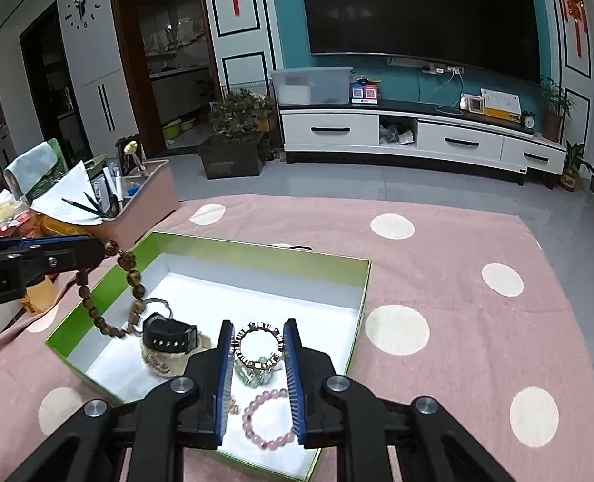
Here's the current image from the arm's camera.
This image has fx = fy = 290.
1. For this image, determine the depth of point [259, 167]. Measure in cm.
approximately 178.4 cm
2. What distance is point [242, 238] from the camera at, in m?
approximately 0.457 m
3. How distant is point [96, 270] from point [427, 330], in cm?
approximately 49.5 cm
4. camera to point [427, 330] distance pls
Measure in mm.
approximately 287 mm
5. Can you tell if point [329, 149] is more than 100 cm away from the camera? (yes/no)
yes
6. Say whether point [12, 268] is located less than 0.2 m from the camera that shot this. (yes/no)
yes
